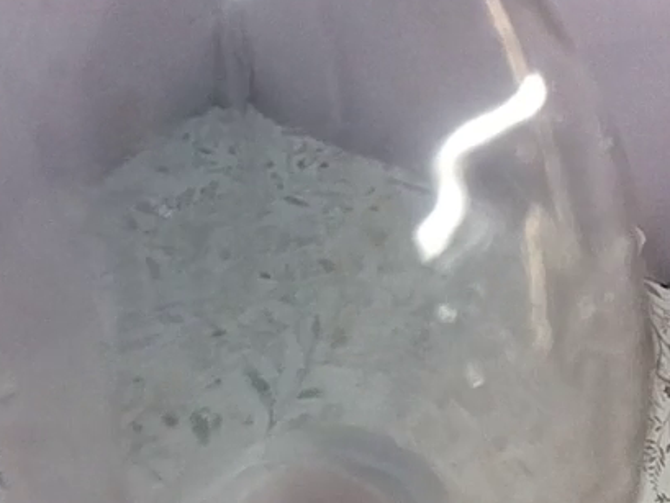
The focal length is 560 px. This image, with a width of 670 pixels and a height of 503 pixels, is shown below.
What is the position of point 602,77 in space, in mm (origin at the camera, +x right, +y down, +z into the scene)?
(317, -205, 590)

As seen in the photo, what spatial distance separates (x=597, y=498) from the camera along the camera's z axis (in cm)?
35.6

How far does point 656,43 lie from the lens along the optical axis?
21.18 inches

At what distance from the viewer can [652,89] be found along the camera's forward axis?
56.7 centimetres

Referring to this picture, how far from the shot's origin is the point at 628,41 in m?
0.552

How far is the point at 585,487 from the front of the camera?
1.177 feet

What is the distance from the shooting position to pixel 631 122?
1.960 feet

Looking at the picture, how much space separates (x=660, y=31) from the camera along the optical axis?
1.734 feet

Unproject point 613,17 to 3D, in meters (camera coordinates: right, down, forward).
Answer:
(0.318, -0.265, 0.545)

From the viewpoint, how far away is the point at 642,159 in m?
0.614

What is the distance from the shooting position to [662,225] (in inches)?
25.26
